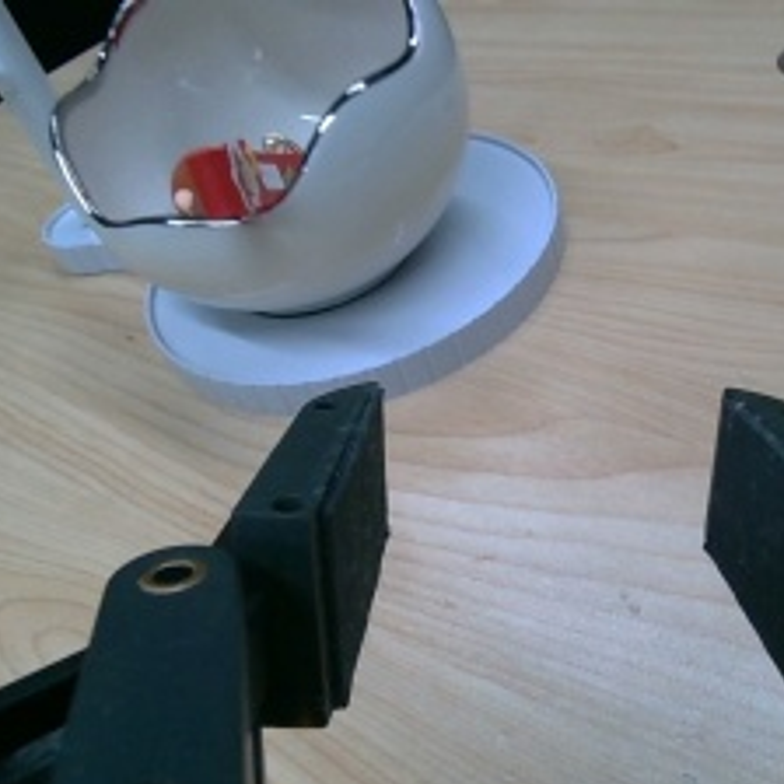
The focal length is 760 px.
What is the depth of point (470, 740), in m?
0.174
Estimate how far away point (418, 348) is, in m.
0.249
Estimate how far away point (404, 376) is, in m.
0.251
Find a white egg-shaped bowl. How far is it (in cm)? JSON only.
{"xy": [306, 71], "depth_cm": 28.9}
